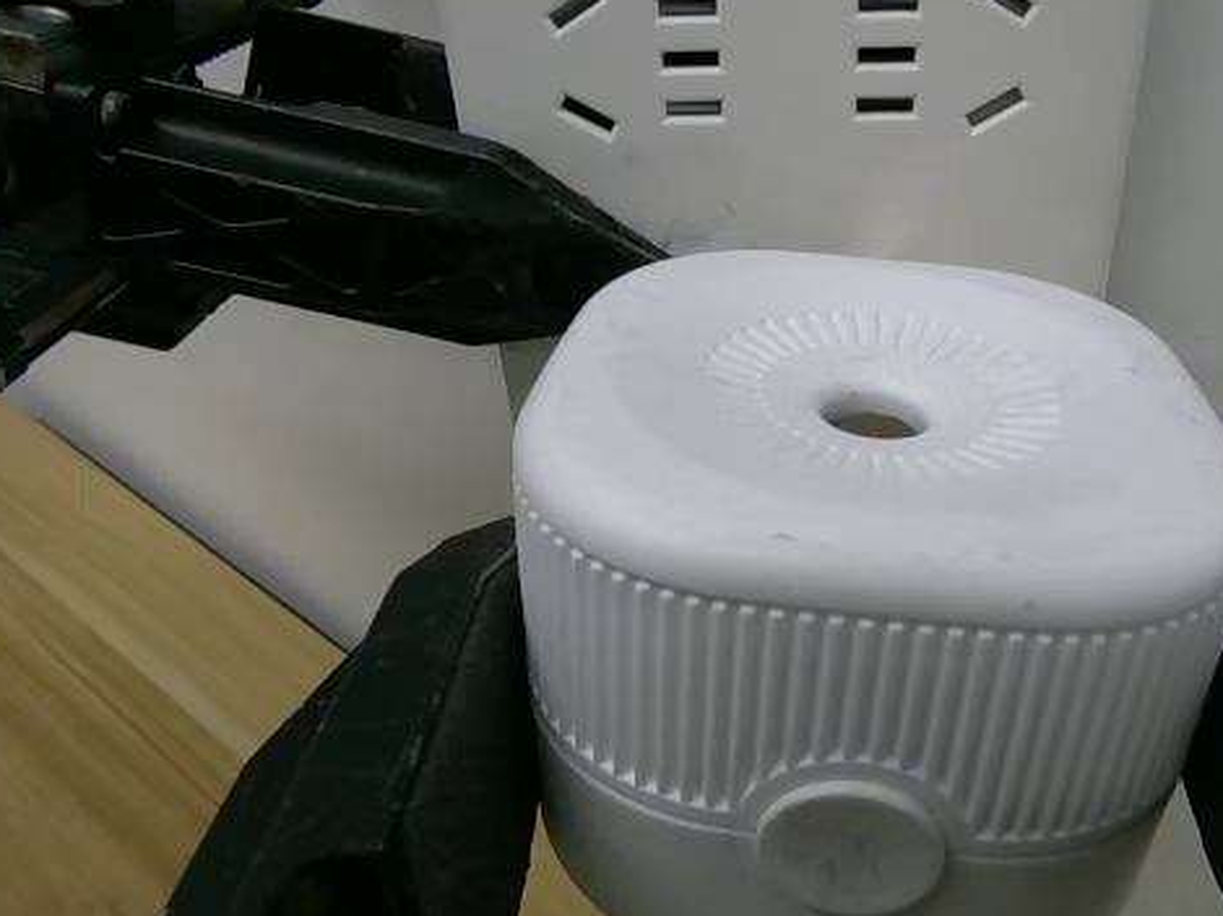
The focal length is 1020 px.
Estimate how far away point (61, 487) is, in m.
0.465
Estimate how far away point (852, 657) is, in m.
0.064
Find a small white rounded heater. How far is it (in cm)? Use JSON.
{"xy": [888, 537], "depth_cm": 6.4}
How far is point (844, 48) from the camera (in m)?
0.118
